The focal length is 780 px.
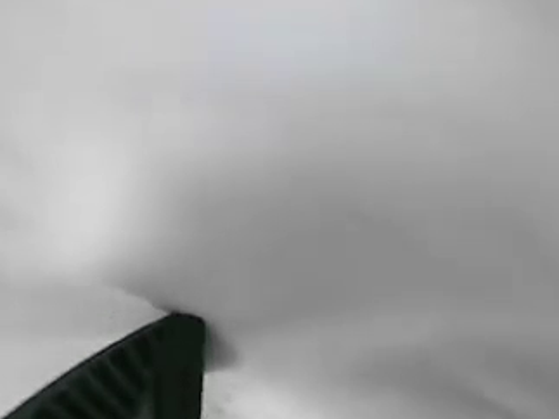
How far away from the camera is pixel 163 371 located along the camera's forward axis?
0.115m

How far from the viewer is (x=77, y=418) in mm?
100

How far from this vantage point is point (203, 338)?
0.125 metres

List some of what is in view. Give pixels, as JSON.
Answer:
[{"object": "white shirt", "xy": [288, 47]}]

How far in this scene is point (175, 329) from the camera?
4.79 inches

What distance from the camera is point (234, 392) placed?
0.452ft
